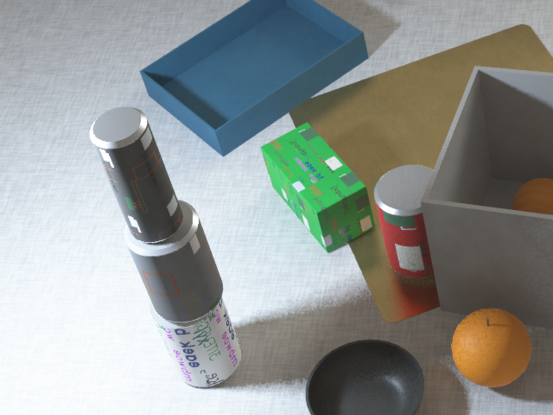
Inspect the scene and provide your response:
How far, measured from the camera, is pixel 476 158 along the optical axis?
1438mm

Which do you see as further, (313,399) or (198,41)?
(198,41)

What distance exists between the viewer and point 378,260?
1471 mm

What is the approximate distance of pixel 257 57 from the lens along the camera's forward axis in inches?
69.11

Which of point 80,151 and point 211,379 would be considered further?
point 80,151

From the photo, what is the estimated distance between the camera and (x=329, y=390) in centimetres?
135.0

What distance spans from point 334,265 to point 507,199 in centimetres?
20.9

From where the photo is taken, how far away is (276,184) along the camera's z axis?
1561 millimetres

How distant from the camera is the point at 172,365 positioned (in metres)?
1.431

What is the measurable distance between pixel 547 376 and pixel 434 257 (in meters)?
0.164

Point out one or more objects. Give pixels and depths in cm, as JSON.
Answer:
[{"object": "can", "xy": [179, 271], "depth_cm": 126.4}]

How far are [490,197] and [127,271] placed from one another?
0.427 m

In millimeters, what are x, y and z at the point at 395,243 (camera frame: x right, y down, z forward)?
(126, 38, 1405)

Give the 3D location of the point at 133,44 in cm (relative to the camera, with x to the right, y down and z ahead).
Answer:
(-19.9, -22.6, 183.6)

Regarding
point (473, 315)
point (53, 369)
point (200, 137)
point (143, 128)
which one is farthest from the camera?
point (200, 137)

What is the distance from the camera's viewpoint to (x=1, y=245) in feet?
5.299

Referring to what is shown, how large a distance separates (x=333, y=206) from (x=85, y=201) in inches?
13.87

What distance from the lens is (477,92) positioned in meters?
1.406
